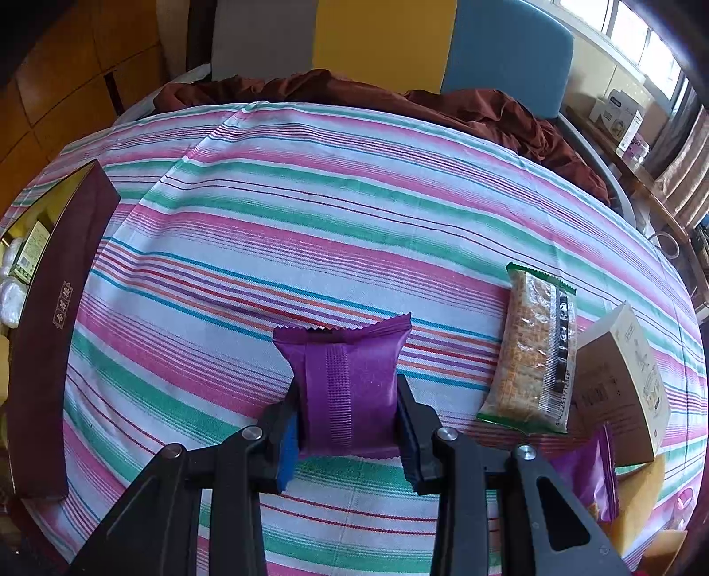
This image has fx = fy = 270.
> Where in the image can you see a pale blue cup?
I can't spot any pale blue cup.
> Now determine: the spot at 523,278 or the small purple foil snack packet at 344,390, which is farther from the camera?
The spot at 523,278.
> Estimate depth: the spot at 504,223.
Close to 18.8 cm.
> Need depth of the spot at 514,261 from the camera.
The spot at 514,261 sits about 17.2 cm away.
